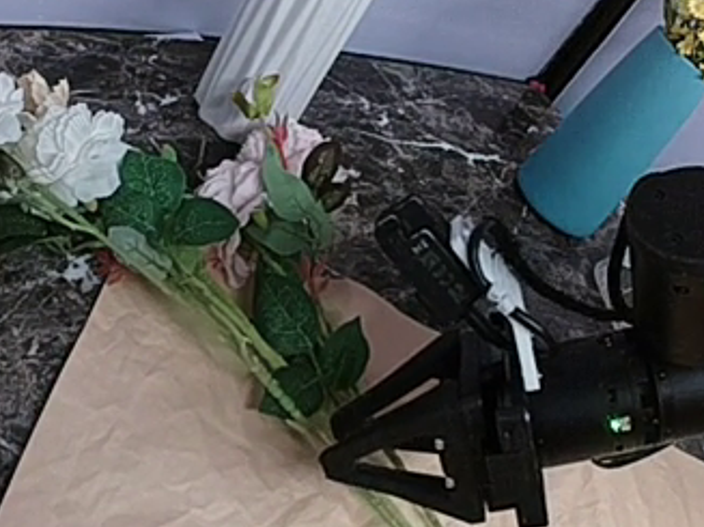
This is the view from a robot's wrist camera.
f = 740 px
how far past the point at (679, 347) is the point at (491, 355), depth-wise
5.0 centimetres

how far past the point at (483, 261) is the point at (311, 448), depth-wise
9.5 centimetres

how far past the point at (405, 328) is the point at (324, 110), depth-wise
14.2 centimetres

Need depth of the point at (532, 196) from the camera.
70.3 centimetres

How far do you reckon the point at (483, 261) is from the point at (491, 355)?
4.8 centimetres

